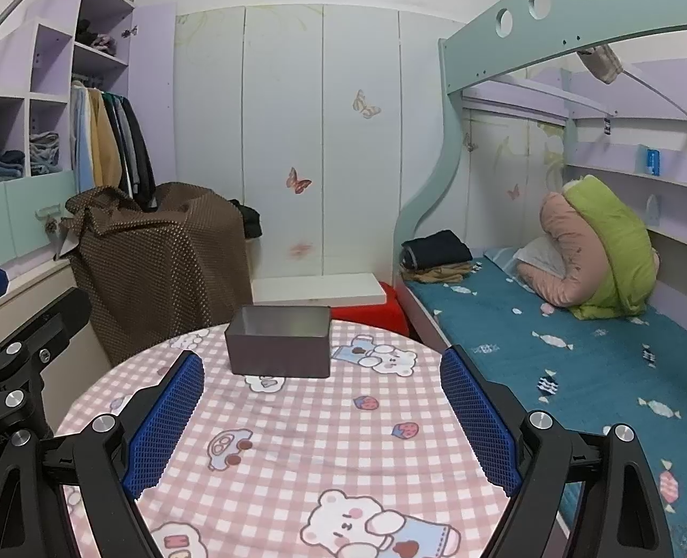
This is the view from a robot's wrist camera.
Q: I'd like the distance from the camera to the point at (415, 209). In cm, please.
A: 169.8 centimeters
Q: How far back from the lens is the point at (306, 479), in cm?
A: 28.8 centimeters
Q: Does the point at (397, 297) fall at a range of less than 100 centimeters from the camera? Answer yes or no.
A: no
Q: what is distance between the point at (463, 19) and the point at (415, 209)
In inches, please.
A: 47.4 inches
